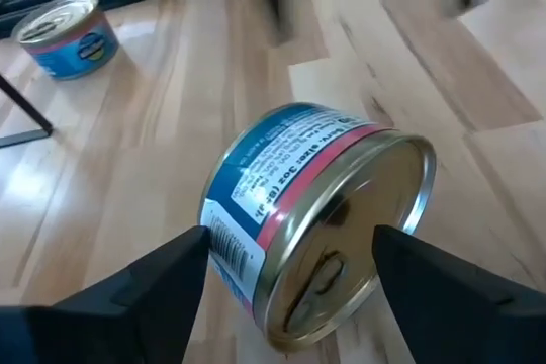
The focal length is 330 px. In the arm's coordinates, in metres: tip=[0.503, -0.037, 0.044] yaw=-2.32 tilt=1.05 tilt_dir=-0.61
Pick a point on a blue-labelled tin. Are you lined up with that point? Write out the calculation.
Blue-labelled tin: pixel (64, 33)
Spot straight below the gripper: (295, 242)
Error right in the picture ≈ -0.195 m
Error up in the picture ≈ 0.236 m
Picture right, in the arm's axes = (cos(yaw), sin(yaw)) = (cos(-2.32), sin(-2.32)) = (-0.681, -0.732)
Picture up, in the arm's axes = (-sin(yaw), cos(yaw)) = (0.732, -0.681)
Move = error right · picture right + error up · picture up = -0.195 · (-0.681, -0.732) + 0.236 · (0.732, -0.681) = (0.306, -0.018) m
Goal = tip + move = (0.503, -0.037) + (0.306, -0.018) = (0.809, -0.055) m
Length of the move = √(0.306² + (-0.018)²) = 0.307 m
Lined up (within 0.02 m)? 0.307 ≥ 0.02, so no
